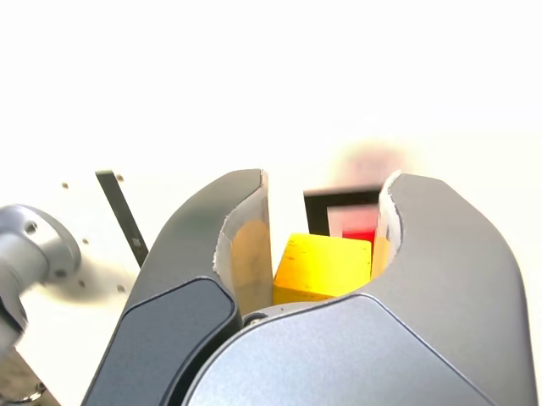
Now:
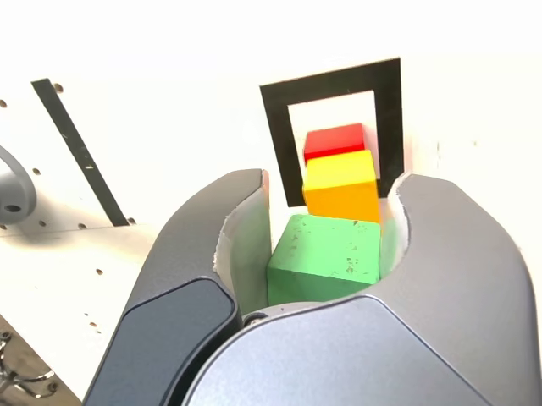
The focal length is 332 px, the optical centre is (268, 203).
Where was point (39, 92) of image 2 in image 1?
[100, 180]
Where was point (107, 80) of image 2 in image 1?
[164, 175]
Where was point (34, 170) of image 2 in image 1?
[83, 241]
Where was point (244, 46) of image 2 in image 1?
[291, 161]
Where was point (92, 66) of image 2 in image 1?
[153, 163]
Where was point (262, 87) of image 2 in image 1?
[303, 192]
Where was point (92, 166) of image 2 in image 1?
[139, 239]
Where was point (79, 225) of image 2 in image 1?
[117, 287]
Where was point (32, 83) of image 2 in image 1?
[96, 172]
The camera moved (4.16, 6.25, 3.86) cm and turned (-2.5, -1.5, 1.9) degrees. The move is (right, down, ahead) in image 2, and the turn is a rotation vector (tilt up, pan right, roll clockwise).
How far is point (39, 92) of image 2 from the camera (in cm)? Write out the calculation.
Match in image 1: (100, 180)
Lens distortion: small
Corrected for the turn = (100, 180) rotated by (2.5, 1.5, -1.9) degrees = (109, 171)
Disparity in y = 171 − 92 = 79 px
Pixels from centre = 171 − 203 = -32 px
Depth = (focal length × move down − pixels from centre × move ahead) / disparity = (332 × 6.25 − (-32) × 3.86) / 79 = (2075 − (-123.52)) / 79 = 2198.52 / 79 = 27.8 cm
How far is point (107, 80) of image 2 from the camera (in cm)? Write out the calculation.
Match in image 1: (164, 175)
Lens distortion: small
Corrected for the turn = (164, 175) rotated by (2.5, 1.5, -1.9) degrees = (172, 164)
Disparity in y = 164 − 80 = 84 px
Pixels from centre = 164 − 203 = -39 px
Depth = (focal length × move down − pixels from centre × move ahead) / disparity = (332 × 6.25 − (-39) × 3.86) / 84 = (2075 − (-150.54)) / 84 = 2225.54 / 84 = 26.5 cm
